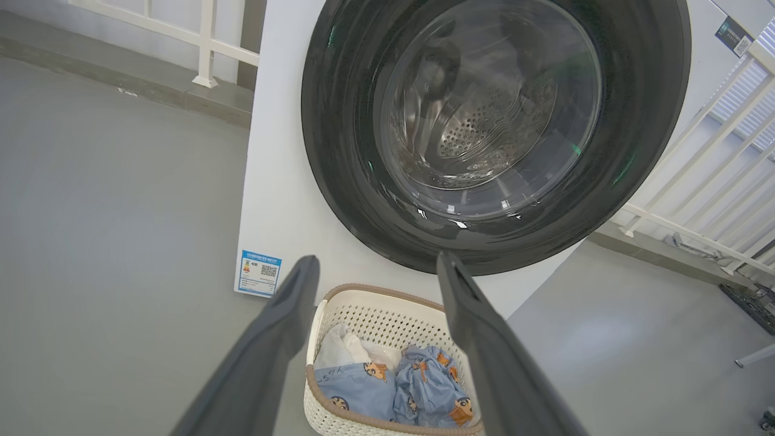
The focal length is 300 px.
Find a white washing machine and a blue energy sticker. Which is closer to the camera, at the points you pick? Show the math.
White washing machine: pixel (464, 118), depth ≈ 43.8 cm
Blue energy sticker: pixel (259, 267), depth ≈ 51.6 cm
Depths: 43.8 < 51.6
Closer: white washing machine
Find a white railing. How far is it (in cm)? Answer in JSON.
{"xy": [211, 46], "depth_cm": 102.0}
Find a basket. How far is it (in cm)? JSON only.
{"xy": [396, 320], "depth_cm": 57.1}
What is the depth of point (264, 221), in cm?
45.9
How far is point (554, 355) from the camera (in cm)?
76.3
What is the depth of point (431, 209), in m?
0.48
